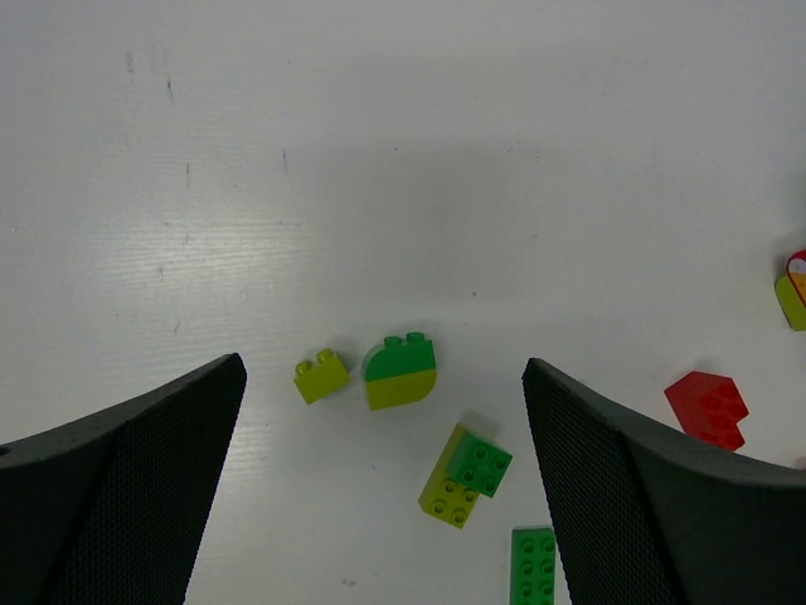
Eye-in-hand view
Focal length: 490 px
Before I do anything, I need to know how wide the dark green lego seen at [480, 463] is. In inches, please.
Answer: I'd put it at 1.4 inches.
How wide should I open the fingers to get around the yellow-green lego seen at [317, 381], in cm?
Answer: Around 2.1 centimeters across.
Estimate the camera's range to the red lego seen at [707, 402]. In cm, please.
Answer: The depth is 35.2 centimeters.
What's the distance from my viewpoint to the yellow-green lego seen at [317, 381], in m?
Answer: 0.312 meters.
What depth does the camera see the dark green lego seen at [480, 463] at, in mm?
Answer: The dark green lego seen at [480, 463] sits about 323 millimeters away.
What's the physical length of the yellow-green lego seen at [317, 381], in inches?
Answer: About 1.2 inches, I think.
